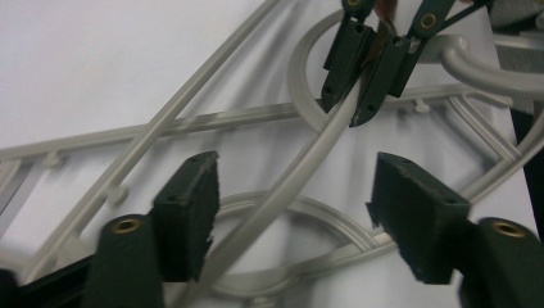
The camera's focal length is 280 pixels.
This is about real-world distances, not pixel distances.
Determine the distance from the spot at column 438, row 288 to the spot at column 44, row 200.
233 millimetres
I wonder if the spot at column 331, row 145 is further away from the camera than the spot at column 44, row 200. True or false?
false
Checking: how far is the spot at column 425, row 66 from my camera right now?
212 millimetres
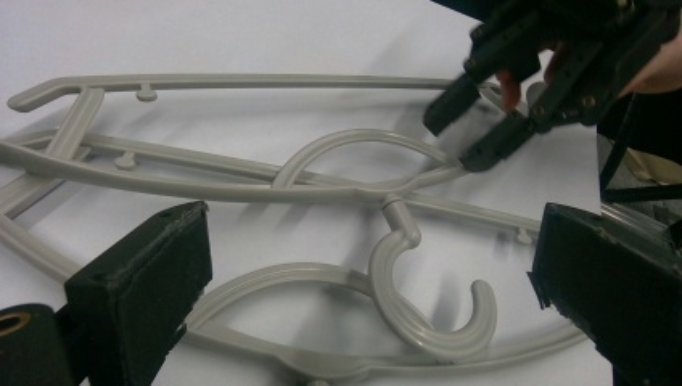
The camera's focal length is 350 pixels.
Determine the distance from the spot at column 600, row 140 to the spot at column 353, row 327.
1822 millimetres
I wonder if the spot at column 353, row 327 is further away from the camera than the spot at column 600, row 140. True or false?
false
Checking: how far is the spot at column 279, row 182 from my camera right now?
201 millimetres
